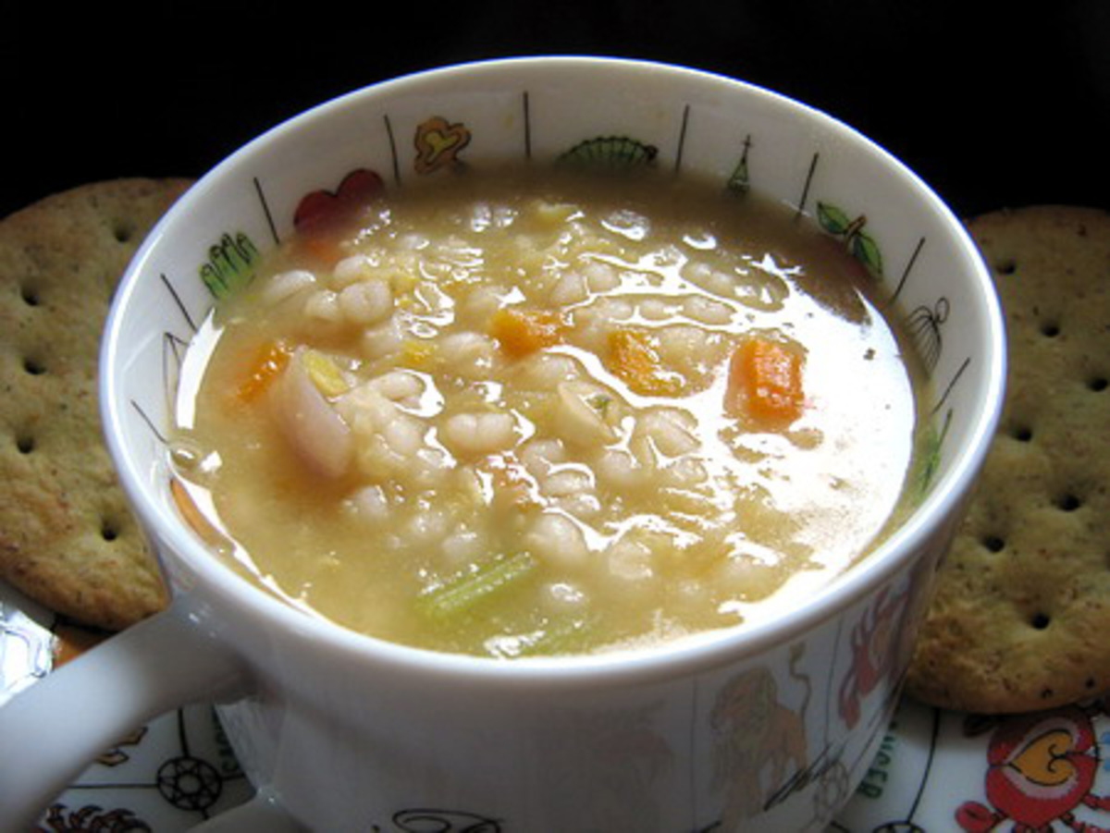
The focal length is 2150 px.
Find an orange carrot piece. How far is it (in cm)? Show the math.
Pixel: (766, 382)
Endpoints: (749, 338), (782, 426)
Size in the image = √((782 - 749)² + (426 - 338)²) = 94 px
Actual size ≈ 1.1 cm
Depth = focal length × actual size / size in the image = 2150 × 1.1 / 94 = 25.2 cm
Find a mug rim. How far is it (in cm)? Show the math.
Pixel: (605, 660)
Endpoints: (105, 434), (978, 460)
Size in the image = √((978 - 105)² + (460 - 434)²) = 873 px
Actual size ≈ 8.3 cm
Depth = focal length × actual size / size in the image = 2150 × 8.3 / 873 = 20.4 cm
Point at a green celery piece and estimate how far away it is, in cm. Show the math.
Pixel: (476, 586)
Endpoints: (422, 610), (534, 558)
Size in the image = √((534 - 422)² + (610 - 558)²) = 123 px
Actual size ≈ 1.3 cm
Depth = focal length × actual size / size in the image = 2150 × 1.3 / 123 = 22.7 cm
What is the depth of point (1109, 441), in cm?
26.8
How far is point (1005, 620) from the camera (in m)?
0.258
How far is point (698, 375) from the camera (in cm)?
24.4
